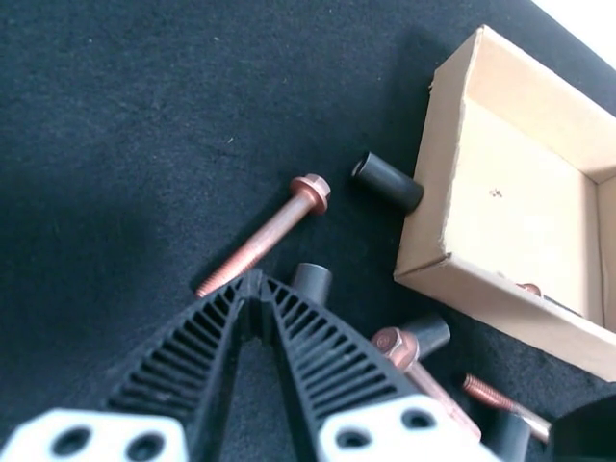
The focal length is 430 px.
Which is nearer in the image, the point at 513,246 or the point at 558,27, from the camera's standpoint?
the point at 513,246

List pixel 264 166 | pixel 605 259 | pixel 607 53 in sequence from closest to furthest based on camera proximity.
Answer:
pixel 264 166
pixel 605 259
pixel 607 53

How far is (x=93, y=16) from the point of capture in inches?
8.21

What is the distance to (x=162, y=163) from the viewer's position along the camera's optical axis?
185 millimetres

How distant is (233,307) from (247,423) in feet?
0.25

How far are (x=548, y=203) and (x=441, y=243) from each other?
0.14 m

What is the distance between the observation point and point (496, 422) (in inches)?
8.05

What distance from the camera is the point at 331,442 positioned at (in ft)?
0.24

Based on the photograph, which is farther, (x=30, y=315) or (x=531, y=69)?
(x=531, y=69)

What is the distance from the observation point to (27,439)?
0.07m

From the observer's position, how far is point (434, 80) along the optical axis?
0.29 meters

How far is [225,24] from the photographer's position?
0.24 meters

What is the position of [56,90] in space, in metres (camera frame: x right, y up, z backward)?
(-0.106, 0.058, -0.184)

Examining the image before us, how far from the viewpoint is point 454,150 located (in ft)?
0.71

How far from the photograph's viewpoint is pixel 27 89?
0.589 feet

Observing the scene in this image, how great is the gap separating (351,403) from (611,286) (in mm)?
262

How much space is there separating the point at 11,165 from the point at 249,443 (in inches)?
5.40

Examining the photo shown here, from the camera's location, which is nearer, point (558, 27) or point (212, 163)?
point (212, 163)

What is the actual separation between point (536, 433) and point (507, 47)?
0.711 ft

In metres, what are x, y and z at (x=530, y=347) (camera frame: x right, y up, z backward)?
(0.120, -0.064, -0.235)

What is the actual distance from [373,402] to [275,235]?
0.11 meters

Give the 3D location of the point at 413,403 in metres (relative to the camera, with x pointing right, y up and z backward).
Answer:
(0.019, -0.032, -0.081)

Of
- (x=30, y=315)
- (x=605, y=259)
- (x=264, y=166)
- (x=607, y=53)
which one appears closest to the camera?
(x=30, y=315)
